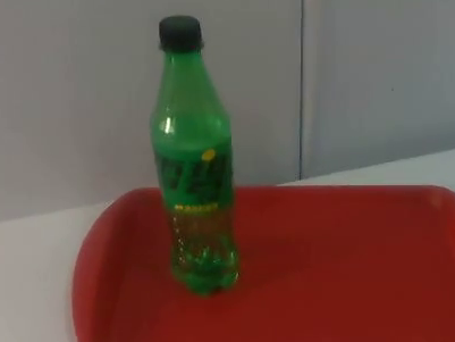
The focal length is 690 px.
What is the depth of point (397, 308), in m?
0.615
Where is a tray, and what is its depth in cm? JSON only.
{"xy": [362, 276], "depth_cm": 64.8}
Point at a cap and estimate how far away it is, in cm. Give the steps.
Position in the image: (180, 32)
Edges: (159, 36), (201, 31)
Size in the image = sqrt((201 - 159)^2 + (36 - 31)^2) = 42 px
Physical size: about 2.9 cm
Depth = focal length * physical size / size in the image = 690 * 2.9 / 42 = 47.6 cm
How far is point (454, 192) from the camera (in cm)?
77.2
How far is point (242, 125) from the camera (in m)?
0.740
